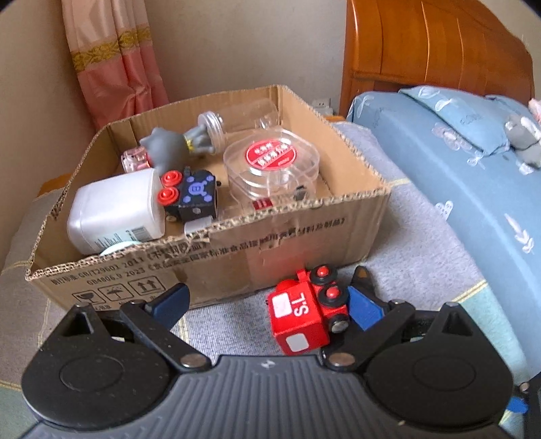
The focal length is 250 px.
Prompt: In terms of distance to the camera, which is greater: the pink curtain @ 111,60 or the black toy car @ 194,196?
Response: the pink curtain

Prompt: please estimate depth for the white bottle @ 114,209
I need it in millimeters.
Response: about 174 mm

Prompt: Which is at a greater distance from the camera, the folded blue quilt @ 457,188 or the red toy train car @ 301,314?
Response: the folded blue quilt

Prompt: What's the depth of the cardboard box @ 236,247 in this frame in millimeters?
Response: about 137 mm

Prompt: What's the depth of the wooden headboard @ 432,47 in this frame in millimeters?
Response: about 681 mm

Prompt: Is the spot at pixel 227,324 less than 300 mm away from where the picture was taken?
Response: yes

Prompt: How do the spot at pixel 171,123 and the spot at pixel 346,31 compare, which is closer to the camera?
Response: the spot at pixel 171,123

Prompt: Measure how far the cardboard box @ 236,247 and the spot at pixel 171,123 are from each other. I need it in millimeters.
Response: about 250 mm

